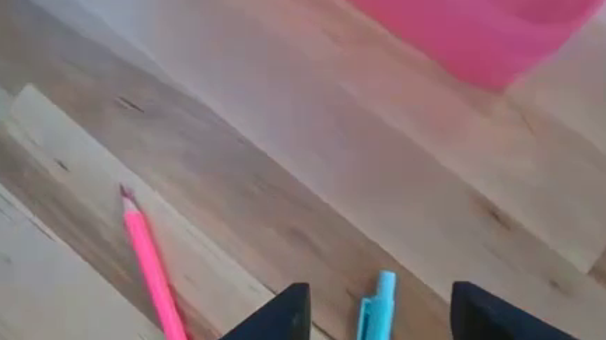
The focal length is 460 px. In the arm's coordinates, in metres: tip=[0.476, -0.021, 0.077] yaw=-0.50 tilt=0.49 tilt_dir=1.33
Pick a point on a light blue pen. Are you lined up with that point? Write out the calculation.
Light blue pen: at (377, 308)
Going straight down, the gripper lands at: (395, 289)
Offset right in the image ≈ -0.007 m
Offset up in the image ≈ -0.008 m
Image right, in the arm's axes = (cos(yaw), sin(yaw)) = (cos(-0.50), sin(-0.50)) = (0.878, -0.479)
Image up, in the arm's axes = (-sin(yaw), cos(yaw)) = (0.479, 0.878)
Move = offset right × image right + offset up × image up = -0.007 × (0.878, -0.479) + (-0.008) × (0.479, 0.878) = (-0.010, -0.004) m
New position = tip + move = (0.476, -0.021) + (-0.010, -0.004) = (0.466, -0.025) m
Length of the move = √((-0.010)² + (-0.004)²) = 0.011 m
Lined up (within 0.02 m)? 0.011 < 0.02, so yes
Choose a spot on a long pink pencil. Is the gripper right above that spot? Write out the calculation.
Long pink pencil: at (136, 223)
Going straight down, the gripper lands at: (395, 289)
Offset right in the image ≈ -0.111 m
Offset up in the image ≈ 0.027 m
Image right, in the arm's axes = (cos(yaw), sin(yaw)) = (cos(-0.50), sin(-0.50)) = (0.878, -0.479)
Image up, in the arm's axes = (-sin(yaw), cos(yaw)) = (0.479, 0.878)
Move = offset right × image right + offset up × image up = -0.111 × (0.878, -0.479) + 0.027 × (0.479, 0.878) = (-0.085, 0.077) m
New position = tip + move = (0.476, -0.021) + (-0.085, 0.077) = (0.391, 0.056) m
Length of the move = √((-0.085)² + 0.077²) = 0.115 m
Lined up (within 0.02 m)? 0.115 ≥ 0.02, so no
